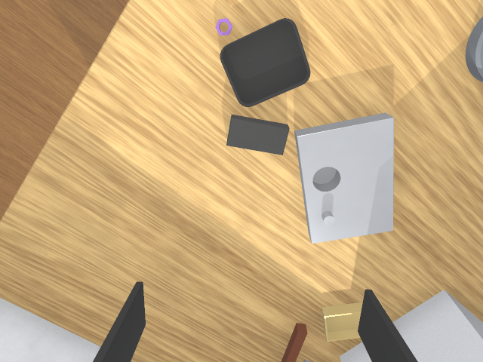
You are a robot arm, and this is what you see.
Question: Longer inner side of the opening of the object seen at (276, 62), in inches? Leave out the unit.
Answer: 3.4

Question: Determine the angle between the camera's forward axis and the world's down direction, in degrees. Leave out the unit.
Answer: 26

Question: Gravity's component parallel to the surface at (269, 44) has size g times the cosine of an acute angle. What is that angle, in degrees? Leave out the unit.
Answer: 90

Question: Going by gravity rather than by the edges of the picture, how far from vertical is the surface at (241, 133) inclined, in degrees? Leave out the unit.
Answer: 90

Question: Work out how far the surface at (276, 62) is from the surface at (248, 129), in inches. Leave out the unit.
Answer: 3.3

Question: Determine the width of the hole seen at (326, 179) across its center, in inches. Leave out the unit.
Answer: 1.4

